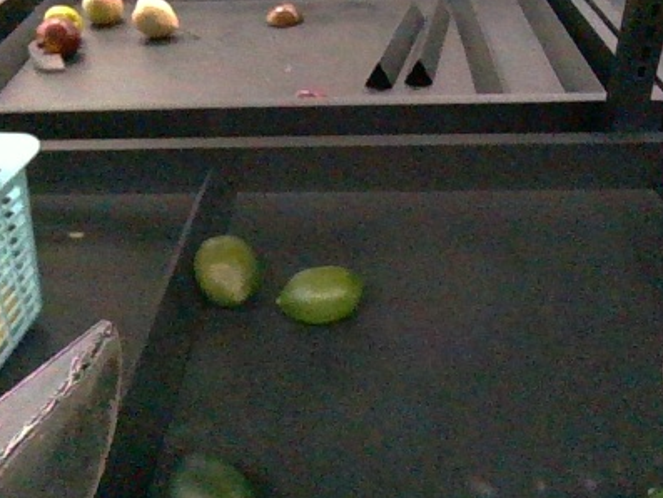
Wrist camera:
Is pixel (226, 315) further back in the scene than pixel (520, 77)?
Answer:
no
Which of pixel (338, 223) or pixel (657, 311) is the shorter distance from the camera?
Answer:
Pixel (657, 311) sits closer.
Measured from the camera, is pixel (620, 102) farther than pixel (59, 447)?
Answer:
yes
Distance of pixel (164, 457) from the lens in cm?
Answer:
Maybe 56 cm.
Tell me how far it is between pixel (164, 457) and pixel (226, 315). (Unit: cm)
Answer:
Straight line: 17 cm.
